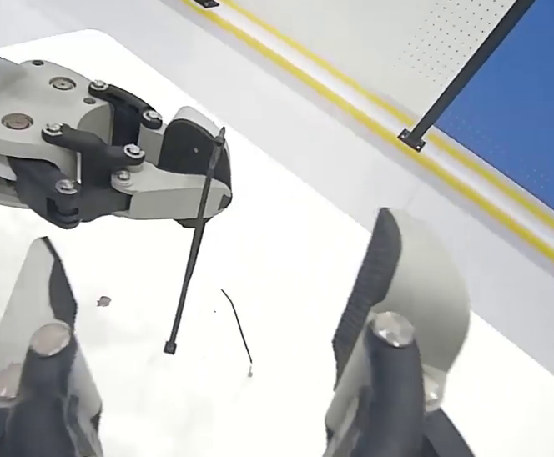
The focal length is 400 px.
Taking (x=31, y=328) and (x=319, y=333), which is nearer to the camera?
(x=31, y=328)

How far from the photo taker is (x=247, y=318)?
43.4 centimetres

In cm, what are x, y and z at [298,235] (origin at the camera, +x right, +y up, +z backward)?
(2.2, -1.7, -54.3)

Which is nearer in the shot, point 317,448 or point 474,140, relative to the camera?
point 317,448

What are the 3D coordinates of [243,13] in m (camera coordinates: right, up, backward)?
(-0.202, 1.186, -2.211)

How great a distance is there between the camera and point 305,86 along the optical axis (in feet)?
7.391

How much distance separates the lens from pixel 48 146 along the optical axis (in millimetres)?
159

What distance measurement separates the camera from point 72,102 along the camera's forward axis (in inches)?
7.03

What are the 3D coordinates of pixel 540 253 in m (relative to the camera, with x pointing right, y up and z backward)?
(1.296, -0.143, -2.163)

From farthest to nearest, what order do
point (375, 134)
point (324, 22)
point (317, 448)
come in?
point (375, 134)
point (324, 22)
point (317, 448)

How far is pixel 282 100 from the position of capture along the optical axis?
2.086m

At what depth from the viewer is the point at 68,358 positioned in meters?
0.078

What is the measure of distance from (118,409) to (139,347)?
0.055 meters

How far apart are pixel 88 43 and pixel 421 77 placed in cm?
172.0

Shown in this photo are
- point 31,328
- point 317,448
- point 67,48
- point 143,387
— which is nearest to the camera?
point 31,328

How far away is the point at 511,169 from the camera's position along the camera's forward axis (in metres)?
2.160

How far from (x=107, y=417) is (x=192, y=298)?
13.5cm

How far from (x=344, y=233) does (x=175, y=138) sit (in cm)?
42.0

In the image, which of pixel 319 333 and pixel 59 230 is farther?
pixel 319 333

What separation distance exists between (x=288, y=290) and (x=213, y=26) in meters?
2.226

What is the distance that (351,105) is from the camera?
7.234ft

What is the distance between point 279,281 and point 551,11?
1.911 metres

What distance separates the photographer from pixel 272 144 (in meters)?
1.830
